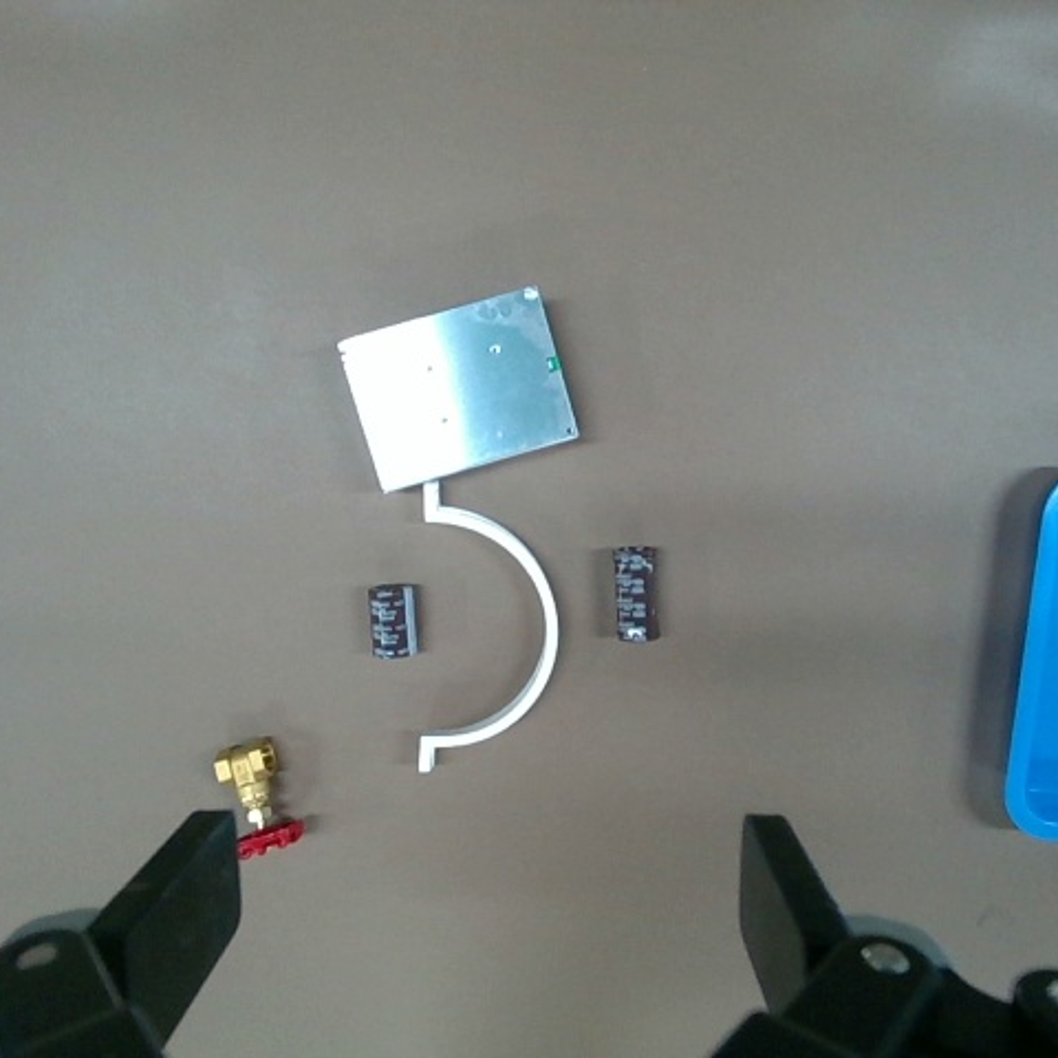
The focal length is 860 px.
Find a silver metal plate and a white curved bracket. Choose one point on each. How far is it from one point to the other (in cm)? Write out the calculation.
Silver metal plate: at (459, 391), depth ≈ 53.7 cm
White curved bracket: at (444, 516), depth ≈ 56.2 cm
Difference in the image plane ≈ 7.9 cm
Depth difference = 56.2 - 53.7 = 2.5 cm
Straight-line distance = √(difference in the image plane² + depth difference²) = √(7.9² + 2.5²) = 8.3 cm
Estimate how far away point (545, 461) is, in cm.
58.3
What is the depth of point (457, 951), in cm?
62.3
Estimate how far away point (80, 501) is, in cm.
57.8
